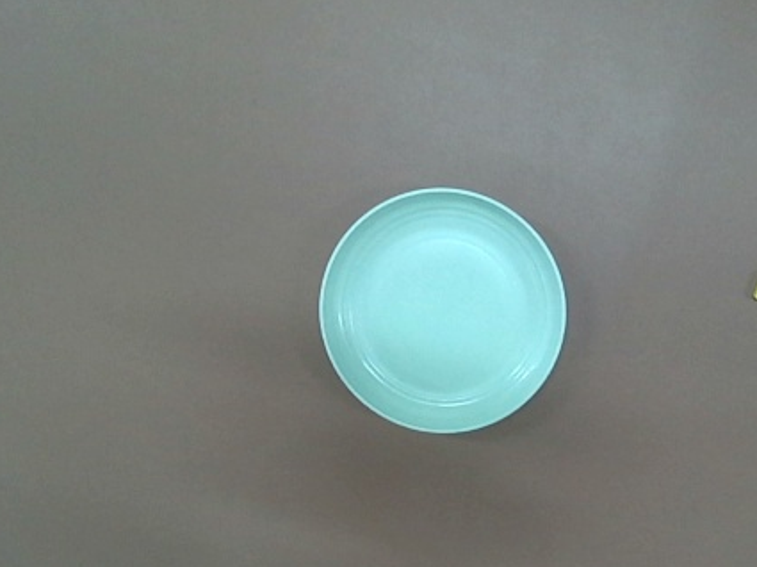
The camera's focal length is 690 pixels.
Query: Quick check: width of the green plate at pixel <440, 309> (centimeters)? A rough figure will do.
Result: 20 centimeters
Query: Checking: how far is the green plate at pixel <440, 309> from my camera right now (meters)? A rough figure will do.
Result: 0.57 meters
